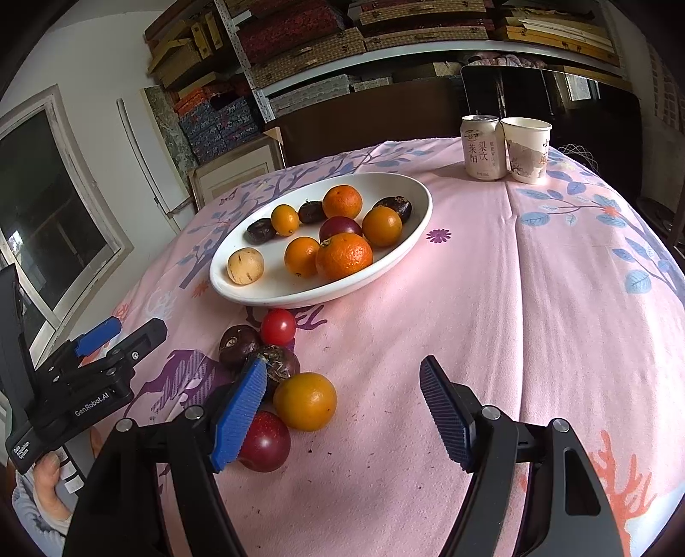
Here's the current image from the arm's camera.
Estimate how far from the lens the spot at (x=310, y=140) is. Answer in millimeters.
about 1078 mm
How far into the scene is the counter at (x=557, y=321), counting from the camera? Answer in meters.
about 0.138 m
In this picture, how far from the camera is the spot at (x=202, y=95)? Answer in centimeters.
about 104.1 cm
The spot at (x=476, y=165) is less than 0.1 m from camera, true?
no
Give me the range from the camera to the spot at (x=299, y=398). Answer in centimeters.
about 13.4 cm
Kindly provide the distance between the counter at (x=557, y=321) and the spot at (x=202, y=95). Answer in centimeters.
about 175.9 cm
